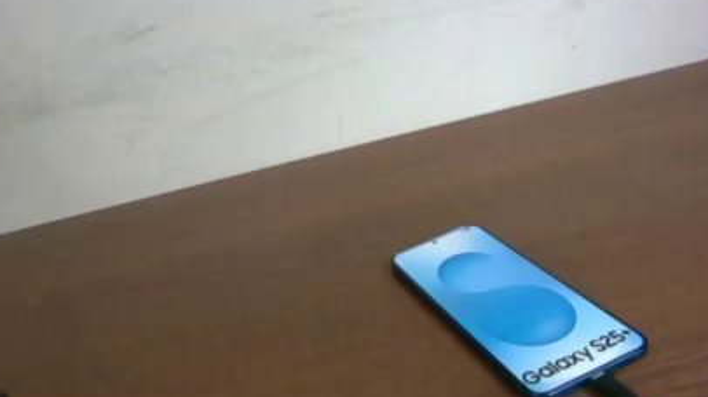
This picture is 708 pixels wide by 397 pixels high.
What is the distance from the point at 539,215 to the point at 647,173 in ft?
0.346

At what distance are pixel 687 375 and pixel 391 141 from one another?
38.5cm

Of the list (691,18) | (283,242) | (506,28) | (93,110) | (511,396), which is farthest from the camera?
(691,18)

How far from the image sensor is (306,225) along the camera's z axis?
19.88 inches

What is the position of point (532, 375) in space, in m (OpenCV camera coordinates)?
(0.094, 0.094, 0.309)

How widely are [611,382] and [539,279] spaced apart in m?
0.086

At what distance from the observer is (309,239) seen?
0.482 m

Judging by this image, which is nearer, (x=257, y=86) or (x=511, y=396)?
(x=511, y=396)

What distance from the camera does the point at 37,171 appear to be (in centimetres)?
57.9

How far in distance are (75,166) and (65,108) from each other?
0.064 m

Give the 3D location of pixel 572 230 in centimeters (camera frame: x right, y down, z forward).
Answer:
(15.8, 2.4, 43.8)

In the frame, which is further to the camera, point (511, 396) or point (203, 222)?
point (203, 222)

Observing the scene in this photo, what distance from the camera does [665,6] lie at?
668 millimetres

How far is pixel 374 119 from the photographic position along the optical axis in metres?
0.644

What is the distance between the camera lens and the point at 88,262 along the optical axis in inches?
19.87

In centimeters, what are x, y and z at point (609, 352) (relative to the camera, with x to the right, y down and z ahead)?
(13.5, 8.3, 31.7)

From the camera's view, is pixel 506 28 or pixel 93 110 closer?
pixel 93 110

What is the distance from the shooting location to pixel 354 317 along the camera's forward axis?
38.2cm

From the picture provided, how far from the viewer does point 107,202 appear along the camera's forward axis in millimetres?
612

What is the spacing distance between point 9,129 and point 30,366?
0.952 ft

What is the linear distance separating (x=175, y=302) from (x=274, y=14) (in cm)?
30.9

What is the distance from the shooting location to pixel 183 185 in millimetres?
625

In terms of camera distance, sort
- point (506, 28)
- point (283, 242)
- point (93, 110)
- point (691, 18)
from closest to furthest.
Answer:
point (283, 242)
point (93, 110)
point (506, 28)
point (691, 18)
